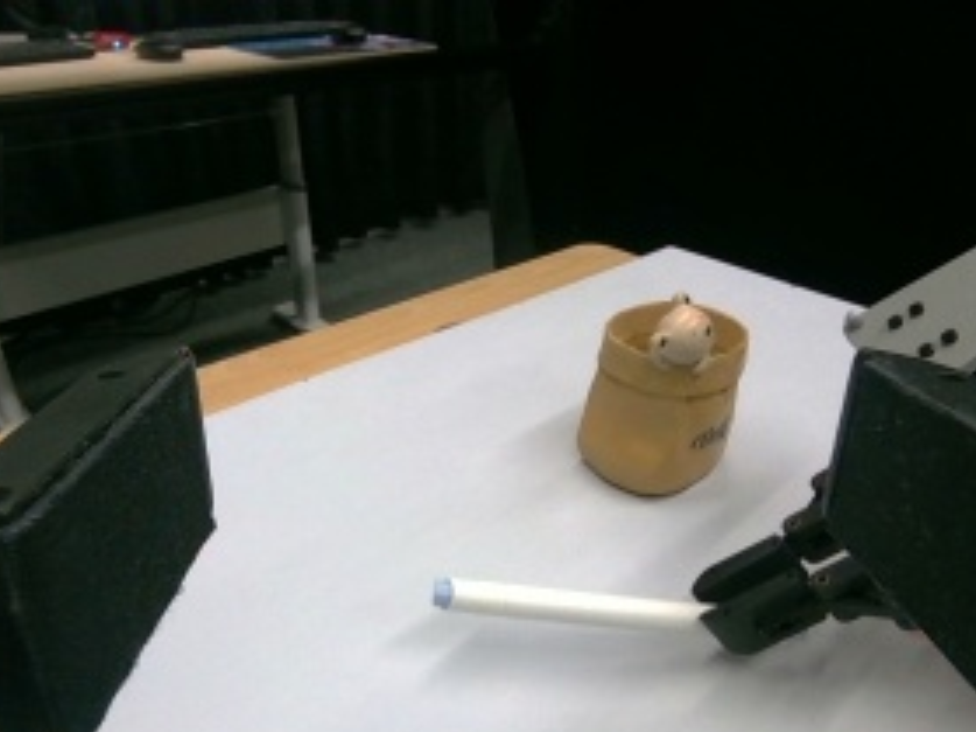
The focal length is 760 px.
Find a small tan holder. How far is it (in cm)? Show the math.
Position in the image: (659, 411)
Opposite edges: (595, 380), (730, 416)
Apparent size = √((730 − 595)² + (416 − 380)²) = 140 px
True size ≈ 7.1 cm
Distance from the camera = focal length × true size ÷ apparent size = 760 × 7.1 ÷ 140 = 38.5 cm
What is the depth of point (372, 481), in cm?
41.3
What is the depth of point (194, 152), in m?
2.115
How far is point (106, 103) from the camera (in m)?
1.065
